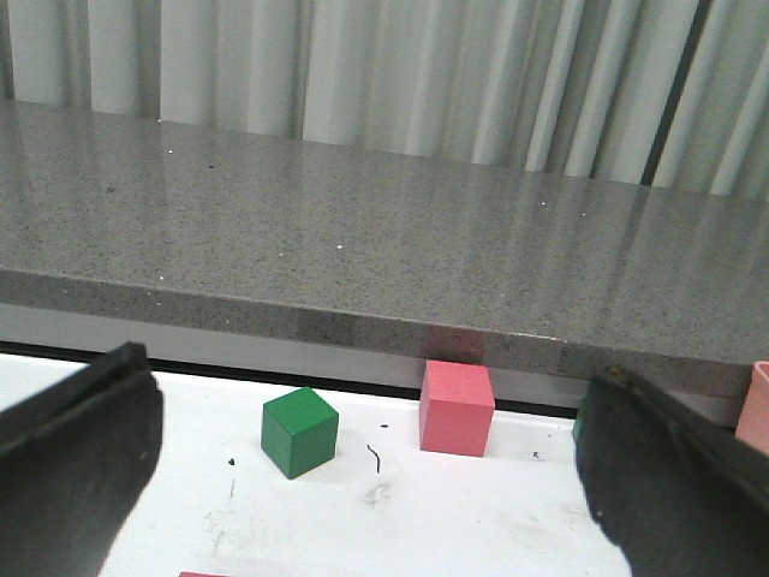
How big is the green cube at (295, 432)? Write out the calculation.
Real size ≈ 7.2 cm
Opposite edges: (263, 449), (335, 412)
Apparent size = √((335 − 263)² + (449 − 412)²) = 81 px
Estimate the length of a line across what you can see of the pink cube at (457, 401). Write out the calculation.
Real size ≈ 8.0 cm
Opposite edges: (451, 452), (462, 365)
Apparent size = √((462 − 451)² + (452 − 365)²) = 88 px
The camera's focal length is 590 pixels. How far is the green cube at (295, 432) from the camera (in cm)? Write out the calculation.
Distance from the camera = focal length × real size ÷ apparent size = 590 × 7.2 ÷ 81 = 52.4 cm
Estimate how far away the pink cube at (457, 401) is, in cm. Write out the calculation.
Distance from the camera = focal length × real size ÷ apparent size = 590 × 8.0 ÷ 88 = 53.6 cm
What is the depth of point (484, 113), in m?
1.097
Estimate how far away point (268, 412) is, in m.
0.501
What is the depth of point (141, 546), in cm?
42.7
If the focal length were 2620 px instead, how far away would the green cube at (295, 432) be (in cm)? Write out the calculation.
Distance from the camera = focal length × real size ÷ apparent size = 2620 × 7.2 ÷ 81 = 232.9 cm
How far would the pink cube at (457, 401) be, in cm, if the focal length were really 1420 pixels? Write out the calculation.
Distance from the camera = focal length × real size ÷ apparent size = 1420 × 8.0 ÷ 88 = 129.1 cm
